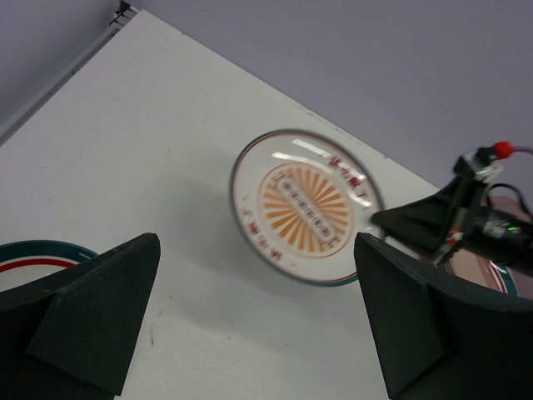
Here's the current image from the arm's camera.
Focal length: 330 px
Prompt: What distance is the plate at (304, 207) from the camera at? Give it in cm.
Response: ~37.9 centimeters

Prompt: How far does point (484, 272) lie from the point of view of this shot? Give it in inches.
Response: ~20.4 inches

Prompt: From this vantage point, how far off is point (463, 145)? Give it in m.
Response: ~0.779 meters

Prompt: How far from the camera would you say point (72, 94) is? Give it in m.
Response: ~0.480 meters

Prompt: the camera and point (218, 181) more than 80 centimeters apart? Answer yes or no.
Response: no

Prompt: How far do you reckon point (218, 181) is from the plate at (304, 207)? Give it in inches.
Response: ~7.6 inches

